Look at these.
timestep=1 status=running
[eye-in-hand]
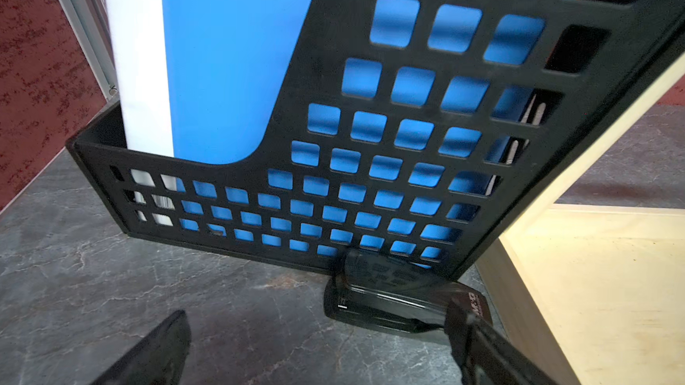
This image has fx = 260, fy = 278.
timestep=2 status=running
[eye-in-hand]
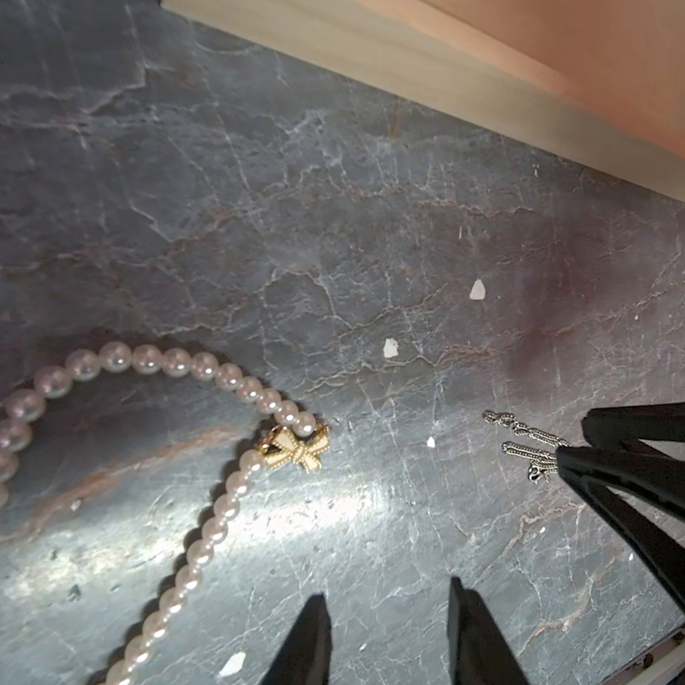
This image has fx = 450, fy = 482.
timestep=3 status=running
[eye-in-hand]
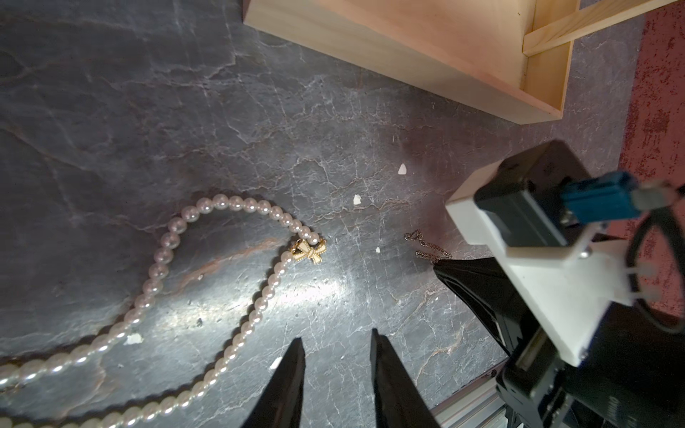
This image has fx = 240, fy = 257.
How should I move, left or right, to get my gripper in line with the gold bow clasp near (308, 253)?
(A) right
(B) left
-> (B)
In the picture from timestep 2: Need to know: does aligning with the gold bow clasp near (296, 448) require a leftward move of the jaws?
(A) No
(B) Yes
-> (B)
